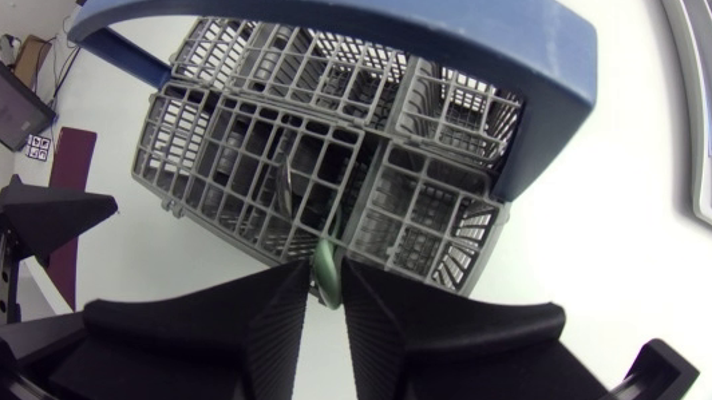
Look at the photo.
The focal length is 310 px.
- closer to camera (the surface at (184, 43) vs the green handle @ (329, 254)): the green handle @ (329, 254)
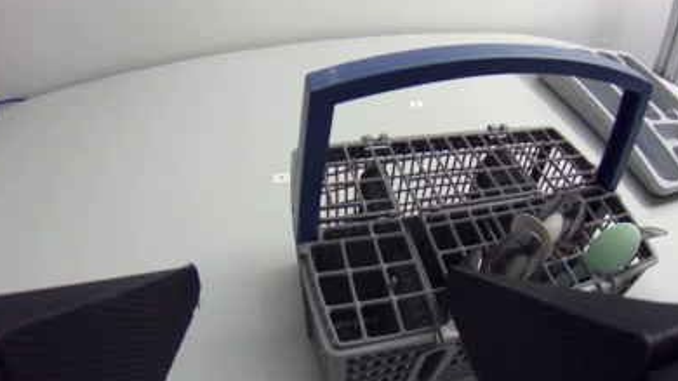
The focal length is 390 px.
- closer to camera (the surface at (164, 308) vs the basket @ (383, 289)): the surface at (164, 308)
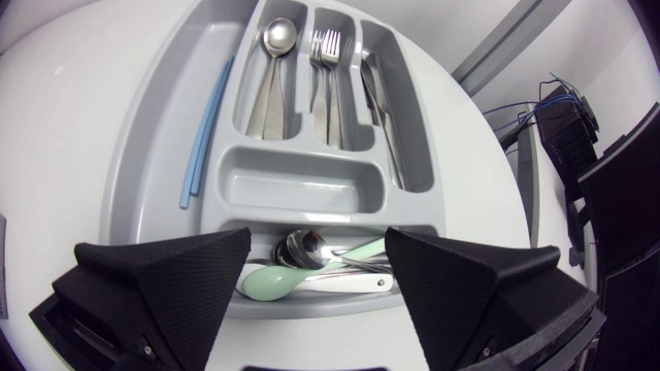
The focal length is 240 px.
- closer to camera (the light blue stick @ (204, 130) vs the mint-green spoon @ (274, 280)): the mint-green spoon
